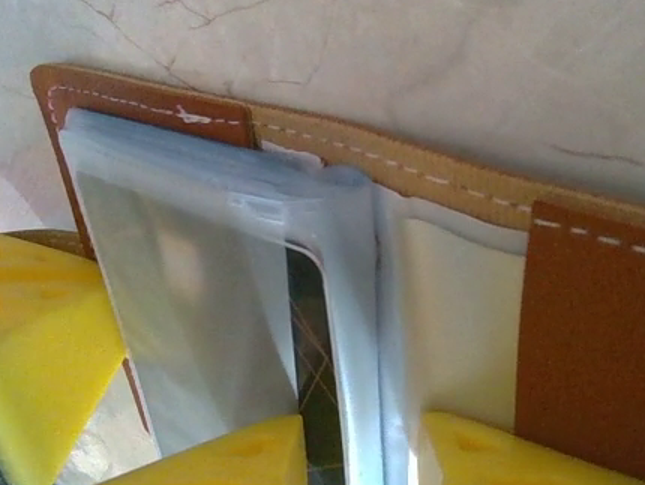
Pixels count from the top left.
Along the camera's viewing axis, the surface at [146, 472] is 0.07 meters out.
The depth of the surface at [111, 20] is 0.10 meters.
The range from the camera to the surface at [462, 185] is 0.07 meters.
